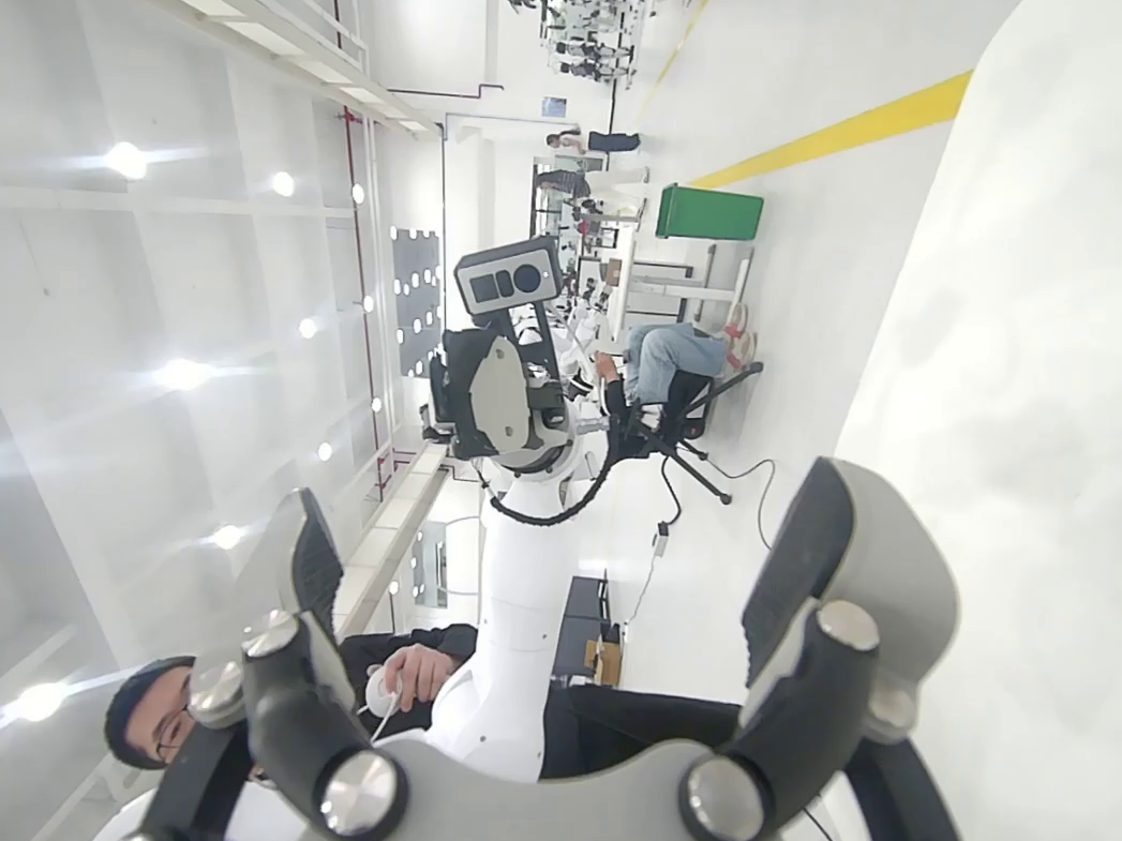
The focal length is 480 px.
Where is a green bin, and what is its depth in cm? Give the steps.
Pixel: (689, 212)
Edges: (659, 209), (758, 223)
Span in the image = sqrt((758 - 659)^2 + (223 - 209)^2) = 100 px
Actual span ≈ 49.6 cm
Depth = focal length * actual span / span in the image = 480 * 49.6 / 100 = 238.1 cm
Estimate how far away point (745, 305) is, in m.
2.434
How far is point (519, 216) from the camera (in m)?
6.616
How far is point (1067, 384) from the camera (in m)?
0.248
